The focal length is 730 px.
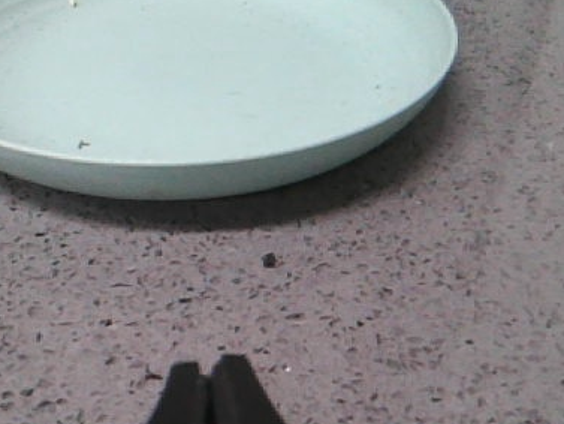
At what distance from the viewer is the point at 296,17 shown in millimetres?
324

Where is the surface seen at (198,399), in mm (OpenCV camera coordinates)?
(-11, 25, 97)

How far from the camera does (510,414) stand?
6.51 inches

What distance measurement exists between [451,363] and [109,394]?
7.9 cm

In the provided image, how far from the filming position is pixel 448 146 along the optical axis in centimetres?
25.2

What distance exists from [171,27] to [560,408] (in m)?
0.216

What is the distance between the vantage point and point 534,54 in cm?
31.1

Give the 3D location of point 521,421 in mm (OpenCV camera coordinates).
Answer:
(51, 45, 164)

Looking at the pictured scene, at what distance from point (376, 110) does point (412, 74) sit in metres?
0.021

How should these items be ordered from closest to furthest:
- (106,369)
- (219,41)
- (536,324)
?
1. (106,369)
2. (536,324)
3. (219,41)

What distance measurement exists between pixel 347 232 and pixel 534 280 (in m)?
0.050

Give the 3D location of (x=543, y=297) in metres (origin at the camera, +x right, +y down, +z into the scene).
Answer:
(0.067, 0.022, 0.196)

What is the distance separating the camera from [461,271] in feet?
0.663

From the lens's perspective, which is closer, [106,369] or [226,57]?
[106,369]

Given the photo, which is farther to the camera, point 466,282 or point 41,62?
point 41,62

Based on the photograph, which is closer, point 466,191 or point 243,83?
point 466,191

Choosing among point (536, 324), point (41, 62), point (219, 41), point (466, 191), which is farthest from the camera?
point (219, 41)

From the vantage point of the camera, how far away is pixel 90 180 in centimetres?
19.6

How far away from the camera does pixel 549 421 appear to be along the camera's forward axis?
6.48 inches

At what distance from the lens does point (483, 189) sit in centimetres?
23.3

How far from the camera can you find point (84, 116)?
0.250 m

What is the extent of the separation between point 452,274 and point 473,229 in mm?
22

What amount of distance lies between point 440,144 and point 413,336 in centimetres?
9.1
